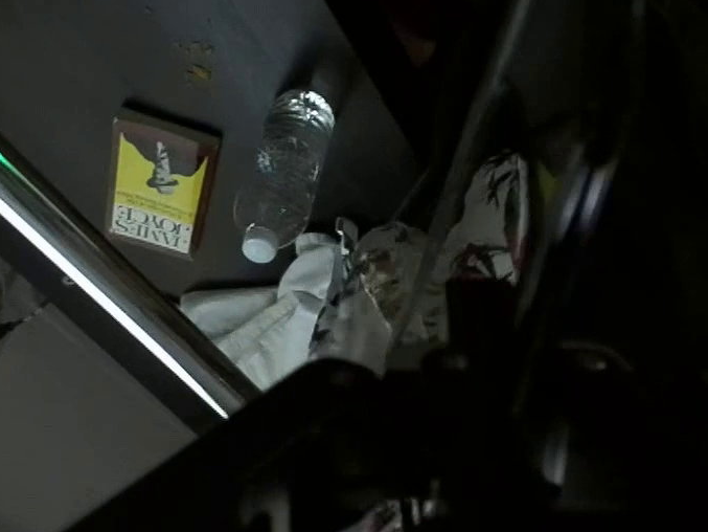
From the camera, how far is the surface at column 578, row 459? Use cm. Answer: Around 12 cm
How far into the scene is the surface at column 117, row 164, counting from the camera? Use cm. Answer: Around 81 cm
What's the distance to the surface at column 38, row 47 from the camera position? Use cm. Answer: Around 73 cm
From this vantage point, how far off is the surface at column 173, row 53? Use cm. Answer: Around 71 cm
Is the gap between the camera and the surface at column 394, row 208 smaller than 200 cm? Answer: Yep
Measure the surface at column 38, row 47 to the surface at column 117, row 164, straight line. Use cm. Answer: Around 14 cm
